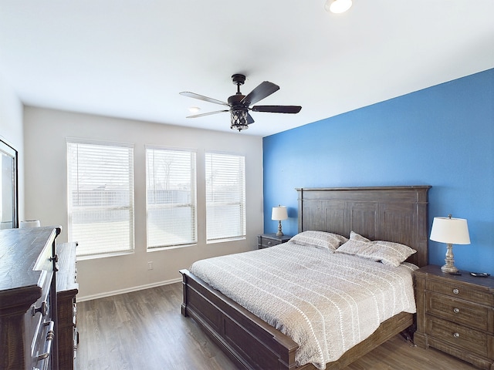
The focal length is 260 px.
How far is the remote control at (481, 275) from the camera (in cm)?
248.5
